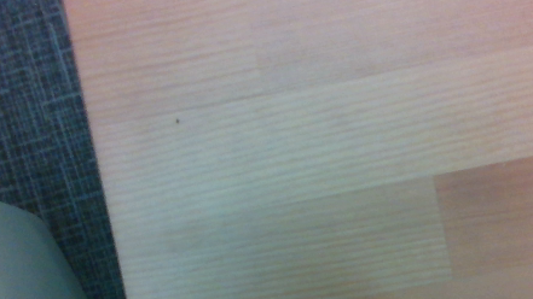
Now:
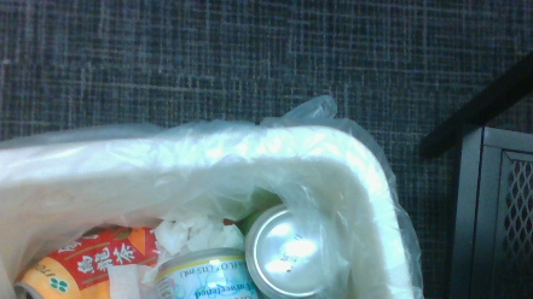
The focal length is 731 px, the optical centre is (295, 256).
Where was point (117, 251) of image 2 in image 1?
out of view
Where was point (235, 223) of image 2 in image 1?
out of view
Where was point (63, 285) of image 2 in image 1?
out of view
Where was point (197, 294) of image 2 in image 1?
out of view
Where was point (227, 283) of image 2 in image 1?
out of view
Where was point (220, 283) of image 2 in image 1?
out of view
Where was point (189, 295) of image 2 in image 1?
out of view
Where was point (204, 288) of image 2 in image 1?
out of view
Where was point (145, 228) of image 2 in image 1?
out of view
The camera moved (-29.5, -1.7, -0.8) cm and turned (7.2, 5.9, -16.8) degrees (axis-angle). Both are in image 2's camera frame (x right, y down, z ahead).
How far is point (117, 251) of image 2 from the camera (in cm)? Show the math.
Same point in image 1: out of view, so can't triangulate
Depth by eye ≈ 49.1 cm
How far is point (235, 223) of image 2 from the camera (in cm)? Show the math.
Same point in image 1: out of view, so can't triangulate
Depth by eye ≈ 47.6 cm
